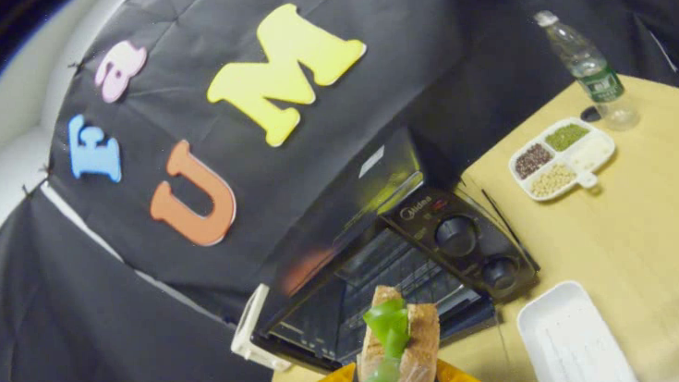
[request] Am I right that the surface at (583,359) is closer to the camera than the surface at (523,291), or not?
[reply] Yep
[request] farther from camera: the surface at (566,139) or the white tray at (579,353)?
[reply] The surface at (566,139)
[request] Camera-to-surface at (544,380) range? (Unit: m) Round it.
[reply] Around 0.17 metres
[request] What's the distance from my viewpoint to the surface at (266,315)? (Unit: m) Round it.
[reply] Around 0.36 metres
[request] Depth comparison between the surface at (303,87) and the surface at (471,284): which is farther?
[reply] The surface at (303,87)
